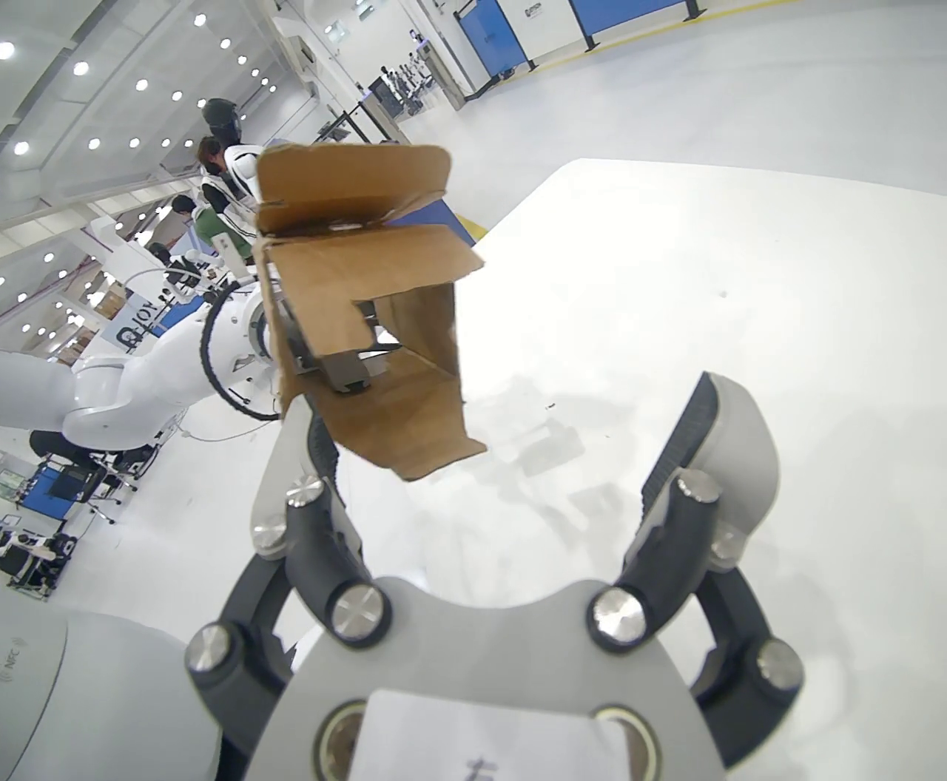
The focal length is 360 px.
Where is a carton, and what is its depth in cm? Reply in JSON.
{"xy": [327, 248], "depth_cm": 13.5}
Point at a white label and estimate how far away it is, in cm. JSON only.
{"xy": [409, 739], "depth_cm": 4.3}
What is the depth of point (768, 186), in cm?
40.5
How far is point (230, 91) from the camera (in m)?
5.213
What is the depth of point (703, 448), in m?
0.083
